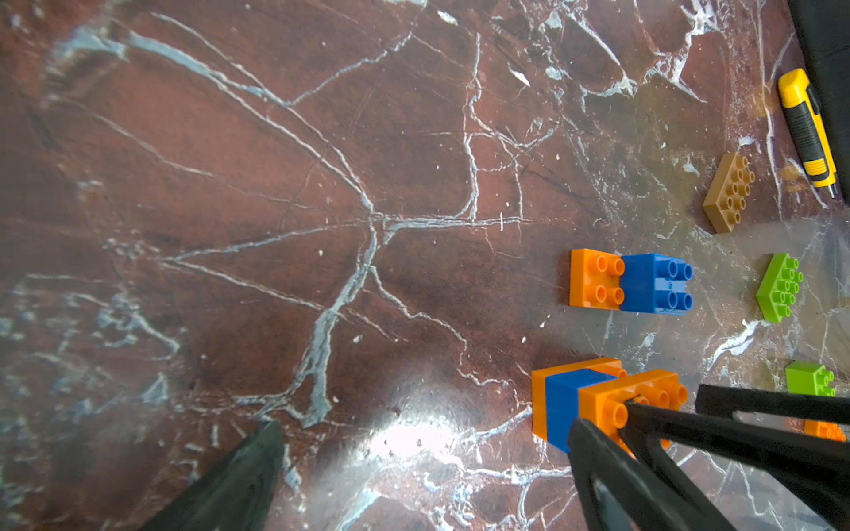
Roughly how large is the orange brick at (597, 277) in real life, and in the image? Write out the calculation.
Physical size: about 3.0 cm
Edge pixels: (596, 307), (598, 251)
Apparent size = sqrt((598 - 596)^2 + (307 - 251)^2) = 56 px
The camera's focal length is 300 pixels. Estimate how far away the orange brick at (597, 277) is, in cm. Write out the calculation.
Depth = focal length * physical size / apparent size = 300 * 3.0 / 56 = 16.1 cm
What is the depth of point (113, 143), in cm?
9.3
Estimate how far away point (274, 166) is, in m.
0.113
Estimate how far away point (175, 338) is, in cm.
9.8
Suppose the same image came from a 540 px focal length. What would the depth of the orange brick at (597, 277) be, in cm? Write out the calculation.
Depth = focal length * physical size / apparent size = 540 * 3.0 / 56 = 28.9 cm
